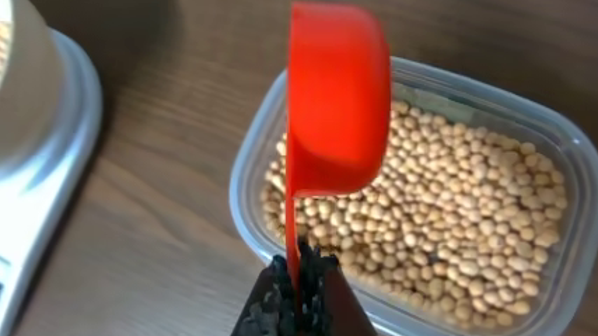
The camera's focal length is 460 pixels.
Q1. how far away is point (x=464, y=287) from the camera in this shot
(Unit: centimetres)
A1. About 21.6 cm.

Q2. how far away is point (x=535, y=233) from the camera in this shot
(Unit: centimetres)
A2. About 20.9 cm.

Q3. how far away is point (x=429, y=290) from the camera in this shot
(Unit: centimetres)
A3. About 22.1 cm.

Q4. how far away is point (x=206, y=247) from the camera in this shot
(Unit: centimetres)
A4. About 29.7 cm.

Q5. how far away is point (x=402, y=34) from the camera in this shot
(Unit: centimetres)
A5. About 29.7 cm.

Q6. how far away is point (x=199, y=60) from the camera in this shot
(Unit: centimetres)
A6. About 32.6 cm.

